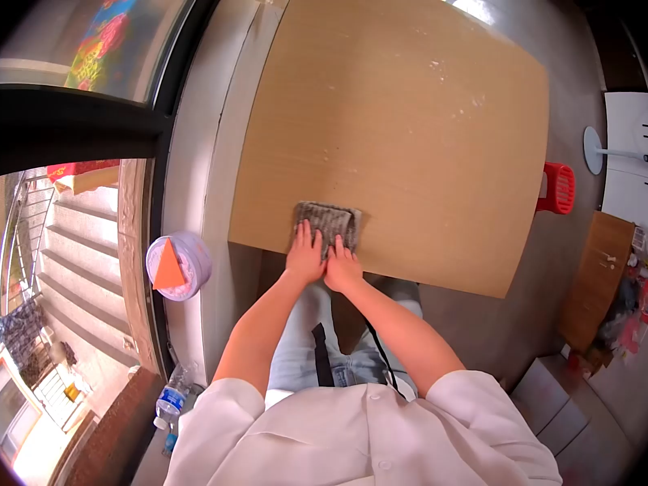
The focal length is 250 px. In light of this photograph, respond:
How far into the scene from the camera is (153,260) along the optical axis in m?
0.412

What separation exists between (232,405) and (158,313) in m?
0.432

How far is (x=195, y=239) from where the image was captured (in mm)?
444

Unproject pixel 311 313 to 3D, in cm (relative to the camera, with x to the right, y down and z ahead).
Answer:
(-3.2, 17.3, 59.8)

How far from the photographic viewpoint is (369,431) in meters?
0.201

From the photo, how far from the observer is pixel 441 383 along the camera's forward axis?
24.4 centimetres

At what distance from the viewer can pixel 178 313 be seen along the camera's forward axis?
1.719 feet

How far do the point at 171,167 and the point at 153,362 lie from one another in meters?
0.598

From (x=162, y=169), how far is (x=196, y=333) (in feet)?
1.294

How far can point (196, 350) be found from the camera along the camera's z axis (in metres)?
0.543

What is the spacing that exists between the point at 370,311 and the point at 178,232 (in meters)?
0.408

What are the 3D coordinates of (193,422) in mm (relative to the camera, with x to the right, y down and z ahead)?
(-129, 176, 173)

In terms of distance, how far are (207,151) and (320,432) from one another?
48.0 cm

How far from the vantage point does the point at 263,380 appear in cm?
28.3

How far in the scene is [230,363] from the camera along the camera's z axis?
10.69 inches

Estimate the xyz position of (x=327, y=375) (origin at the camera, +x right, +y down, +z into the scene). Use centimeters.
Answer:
(0.5, 23.0, 38.8)

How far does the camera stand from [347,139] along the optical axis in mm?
559

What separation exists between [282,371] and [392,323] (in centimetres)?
25.4
